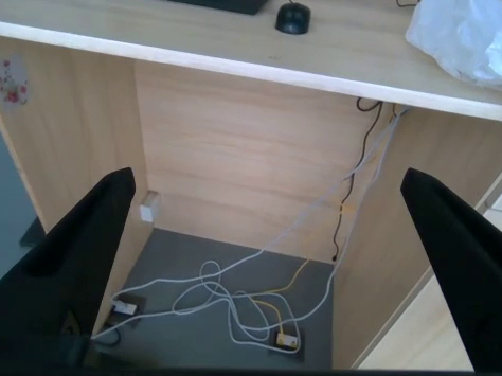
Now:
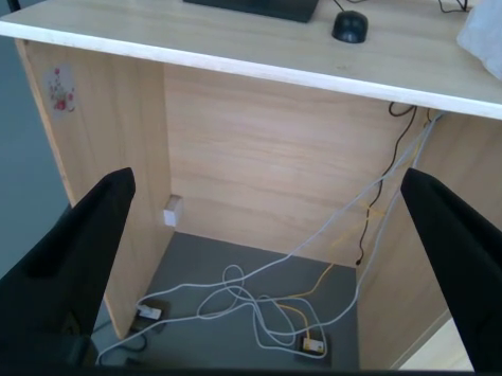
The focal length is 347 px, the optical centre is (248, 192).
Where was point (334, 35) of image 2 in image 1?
[276, 26]
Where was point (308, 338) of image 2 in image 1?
[282, 333]
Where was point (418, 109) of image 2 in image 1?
[384, 104]
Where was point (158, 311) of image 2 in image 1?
[133, 307]
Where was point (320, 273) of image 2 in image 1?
[296, 269]
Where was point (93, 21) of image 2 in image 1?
[34, 12]
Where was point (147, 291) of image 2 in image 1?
[123, 287]
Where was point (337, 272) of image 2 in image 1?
[312, 268]
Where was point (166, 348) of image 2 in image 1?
[140, 343]
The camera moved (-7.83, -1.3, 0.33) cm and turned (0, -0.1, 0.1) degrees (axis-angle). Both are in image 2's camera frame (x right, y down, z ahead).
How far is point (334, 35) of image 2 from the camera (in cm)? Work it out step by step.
Same point in image 1: (276, 26)
Lens distortion: small
Corrected for the turn = (276, 26) rotated by (0, 0.1, -0.1) degrees = (276, 26)
Disparity in x = 276 - 334 = -58 px
Pixels from centre = 276 - 248 = 28 px
Depth = (focal length * move right - pixels from centre * move ahead) / disparity = (347 * (-7.83) - 28 * 0.33) / (-58) = (-2717.01 - 9.24) / (-58) = -2726.25 / (-58) = 47.0 cm
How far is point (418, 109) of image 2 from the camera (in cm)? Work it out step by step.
Same point in image 1: (384, 104)
Lens distortion: small
Corrected for the turn = (384, 104) rotated by (0, 0.1, -0.1) degrees = (385, 104)
Disparity in x = 385 - 418 = -33 px
Pixels from centre = 385 - 248 = 137 px
Depth = (focal length * move right - pixels from centre * move ahead) / disparity = (347 * (-7.83) - 137 * 0.33) / (-33) = (-2717.01 - 45.21) / (-33) = -2762.22 / (-33) = 83.7 cm
